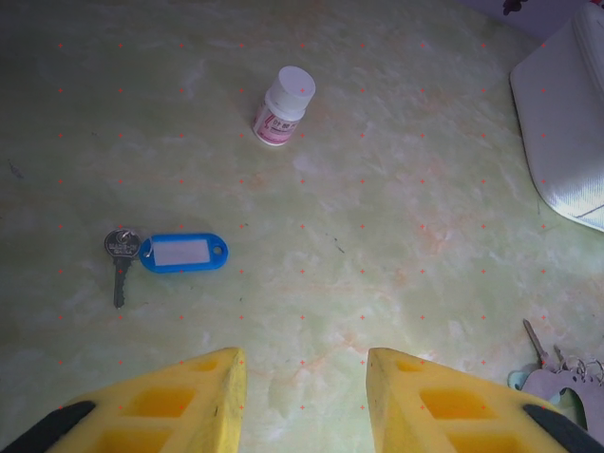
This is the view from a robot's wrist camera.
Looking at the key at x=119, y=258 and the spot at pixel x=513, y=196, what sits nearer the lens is the key at x=119, y=258.
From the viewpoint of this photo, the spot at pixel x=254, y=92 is 28.3cm away.
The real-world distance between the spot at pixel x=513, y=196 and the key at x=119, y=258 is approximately 35.5cm.
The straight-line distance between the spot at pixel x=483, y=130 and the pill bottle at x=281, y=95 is 26.4cm.
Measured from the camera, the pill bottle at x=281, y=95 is 23.0cm away.
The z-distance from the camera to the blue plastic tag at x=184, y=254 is 20.7cm.
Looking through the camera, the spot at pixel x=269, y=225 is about 24.2cm away.
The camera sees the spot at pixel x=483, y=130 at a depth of 39.4cm.
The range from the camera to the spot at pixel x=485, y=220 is 33.4cm.
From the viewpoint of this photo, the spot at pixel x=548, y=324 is 31.4cm away.
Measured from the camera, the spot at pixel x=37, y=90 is 21.5cm away.
